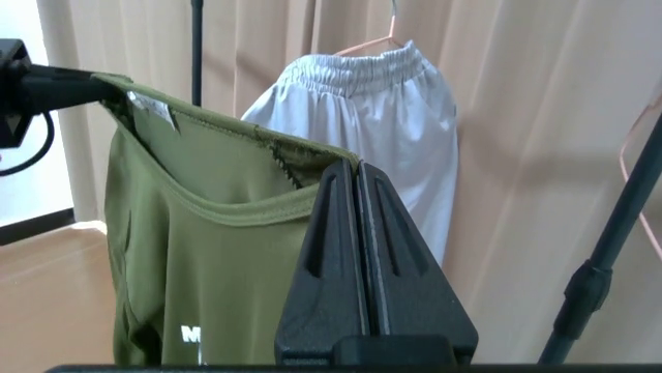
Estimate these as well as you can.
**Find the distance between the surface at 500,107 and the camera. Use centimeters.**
53.8

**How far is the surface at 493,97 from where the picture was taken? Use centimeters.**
53.8

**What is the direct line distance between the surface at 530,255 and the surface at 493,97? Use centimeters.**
28.4

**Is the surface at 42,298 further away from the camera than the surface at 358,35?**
yes

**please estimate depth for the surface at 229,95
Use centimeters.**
76.2

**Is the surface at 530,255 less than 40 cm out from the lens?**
no

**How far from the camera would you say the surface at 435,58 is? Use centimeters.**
55.7

